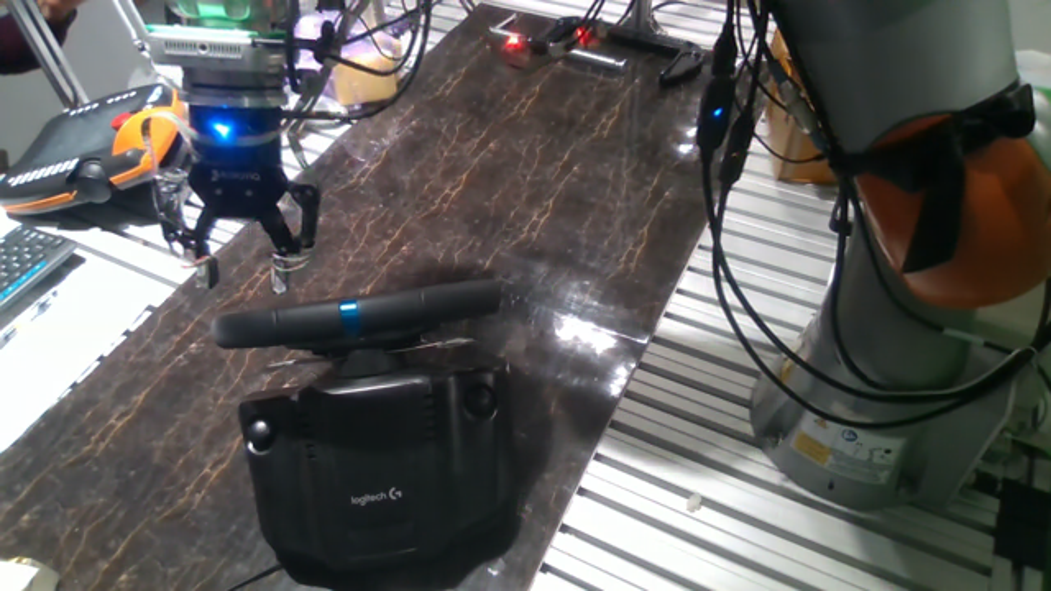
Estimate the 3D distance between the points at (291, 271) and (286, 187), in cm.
8.0
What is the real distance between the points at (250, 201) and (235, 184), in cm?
2.1
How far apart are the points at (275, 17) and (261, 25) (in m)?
0.01
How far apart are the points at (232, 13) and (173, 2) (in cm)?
5.5
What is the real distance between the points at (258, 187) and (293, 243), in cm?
5.8
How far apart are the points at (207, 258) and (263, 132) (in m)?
0.14
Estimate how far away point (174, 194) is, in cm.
66.7
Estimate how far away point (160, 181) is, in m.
0.66
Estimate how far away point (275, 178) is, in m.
0.67
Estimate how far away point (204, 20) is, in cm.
60.6
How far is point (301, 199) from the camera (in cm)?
67.2
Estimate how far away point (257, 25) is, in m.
0.62
